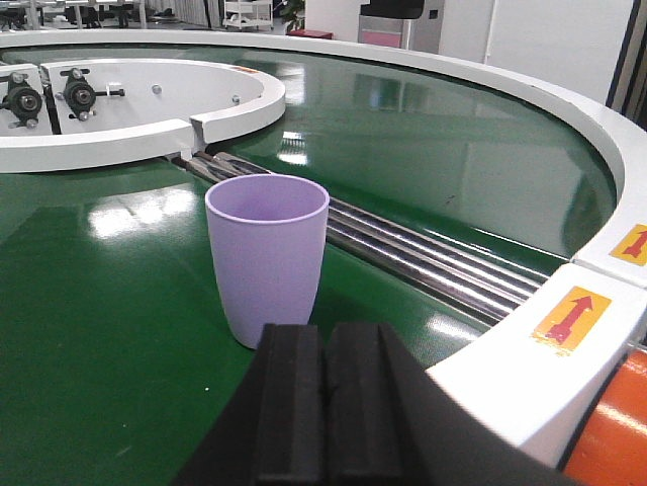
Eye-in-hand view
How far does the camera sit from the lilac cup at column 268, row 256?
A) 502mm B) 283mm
B) 283mm

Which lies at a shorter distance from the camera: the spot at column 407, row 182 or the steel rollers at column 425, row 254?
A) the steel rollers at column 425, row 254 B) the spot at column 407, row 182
A) the steel rollers at column 425, row 254

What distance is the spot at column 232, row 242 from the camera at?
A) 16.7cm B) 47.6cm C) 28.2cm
C) 28.2cm

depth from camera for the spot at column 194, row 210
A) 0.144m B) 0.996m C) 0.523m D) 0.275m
C) 0.523m

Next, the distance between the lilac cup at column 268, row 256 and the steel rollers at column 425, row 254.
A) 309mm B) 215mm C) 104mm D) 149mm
B) 215mm

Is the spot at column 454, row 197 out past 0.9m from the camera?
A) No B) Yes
A) No

